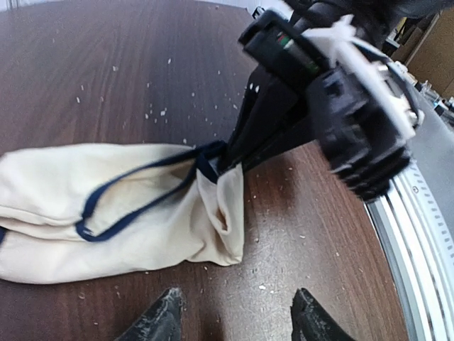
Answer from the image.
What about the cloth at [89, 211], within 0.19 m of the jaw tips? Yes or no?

yes

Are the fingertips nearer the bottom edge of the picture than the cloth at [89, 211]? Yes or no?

yes

